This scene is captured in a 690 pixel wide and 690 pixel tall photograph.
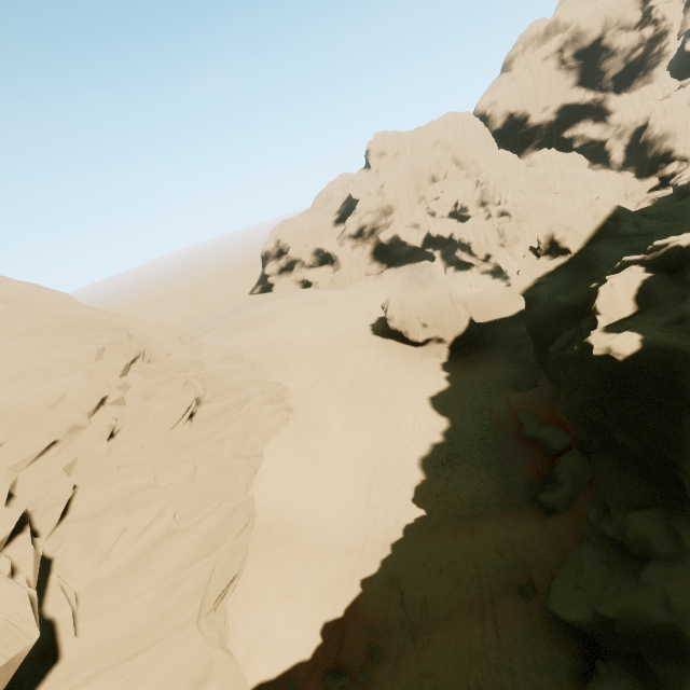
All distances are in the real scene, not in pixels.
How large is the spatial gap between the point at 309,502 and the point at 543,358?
55.5 feet

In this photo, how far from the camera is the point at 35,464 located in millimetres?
10891

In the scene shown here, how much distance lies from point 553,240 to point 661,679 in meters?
27.5

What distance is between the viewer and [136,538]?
37.8 feet

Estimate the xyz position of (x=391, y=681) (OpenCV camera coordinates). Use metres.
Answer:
(1.52, 10.93, 11.19)

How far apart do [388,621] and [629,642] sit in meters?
7.67

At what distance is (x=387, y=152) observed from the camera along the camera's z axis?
3093 inches

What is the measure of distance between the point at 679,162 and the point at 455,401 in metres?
86.7

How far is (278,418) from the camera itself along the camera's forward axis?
23.4 metres

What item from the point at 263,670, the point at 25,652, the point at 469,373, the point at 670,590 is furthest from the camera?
the point at 469,373

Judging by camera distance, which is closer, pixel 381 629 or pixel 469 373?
pixel 381 629

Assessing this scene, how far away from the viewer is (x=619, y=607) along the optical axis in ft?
32.1

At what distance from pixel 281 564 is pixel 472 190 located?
6057 cm

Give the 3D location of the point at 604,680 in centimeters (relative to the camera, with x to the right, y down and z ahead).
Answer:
(708, 917, 942)

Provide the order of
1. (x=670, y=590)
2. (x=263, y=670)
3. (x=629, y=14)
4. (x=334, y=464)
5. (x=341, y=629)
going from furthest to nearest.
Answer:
(x=629, y=14) → (x=334, y=464) → (x=341, y=629) → (x=263, y=670) → (x=670, y=590)

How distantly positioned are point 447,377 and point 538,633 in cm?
2044

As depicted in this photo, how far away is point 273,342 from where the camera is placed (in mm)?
39000

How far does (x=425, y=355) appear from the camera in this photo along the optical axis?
33.9 meters

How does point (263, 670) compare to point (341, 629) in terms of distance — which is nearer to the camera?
point (263, 670)

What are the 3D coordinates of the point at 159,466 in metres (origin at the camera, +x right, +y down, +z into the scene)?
(-8.17, 5.33, 15.15)

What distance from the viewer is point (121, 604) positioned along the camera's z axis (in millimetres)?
9547

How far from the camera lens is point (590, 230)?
25891 mm

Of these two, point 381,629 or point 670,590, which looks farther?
point 381,629
